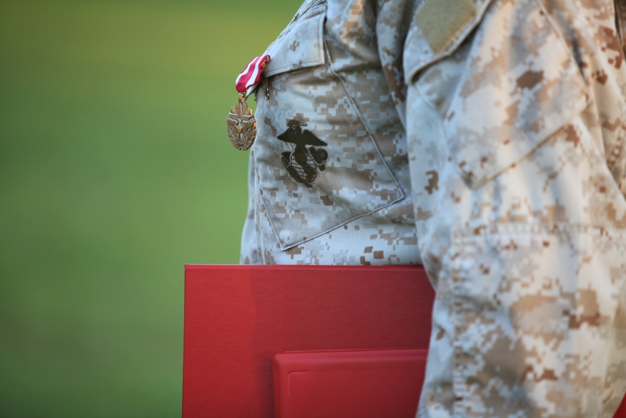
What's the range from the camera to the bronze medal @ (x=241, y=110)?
677 mm
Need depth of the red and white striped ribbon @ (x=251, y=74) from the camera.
644 mm
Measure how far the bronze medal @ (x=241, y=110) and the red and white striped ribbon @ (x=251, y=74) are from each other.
41 mm
